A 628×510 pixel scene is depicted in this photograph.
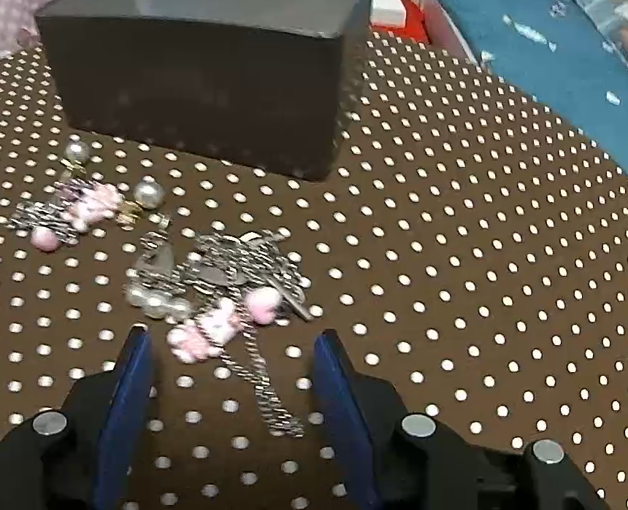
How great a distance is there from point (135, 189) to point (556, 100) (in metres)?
0.894

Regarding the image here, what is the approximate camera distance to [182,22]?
145 mm

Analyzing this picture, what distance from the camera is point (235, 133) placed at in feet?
0.598

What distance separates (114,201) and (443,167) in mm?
149

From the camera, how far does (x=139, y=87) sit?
175 mm

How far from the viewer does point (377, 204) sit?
0.187 meters

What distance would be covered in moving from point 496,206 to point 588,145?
102 mm

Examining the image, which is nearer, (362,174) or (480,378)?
(480,378)

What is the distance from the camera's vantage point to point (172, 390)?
0.433ft

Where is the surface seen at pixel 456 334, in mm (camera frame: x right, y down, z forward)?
(51, 28, 153)

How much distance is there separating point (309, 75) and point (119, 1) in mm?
92

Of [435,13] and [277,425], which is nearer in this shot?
[277,425]

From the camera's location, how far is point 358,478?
7.7cm

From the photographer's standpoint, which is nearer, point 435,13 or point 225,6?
point 225,6

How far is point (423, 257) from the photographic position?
17.2 centimetres

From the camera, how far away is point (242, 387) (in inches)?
5.34

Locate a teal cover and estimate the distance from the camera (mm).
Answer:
[597, 132], 742 mm

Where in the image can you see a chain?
[269, 395]

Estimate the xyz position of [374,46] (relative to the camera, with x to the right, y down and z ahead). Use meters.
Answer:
(0.044, -0.136, 0.274)
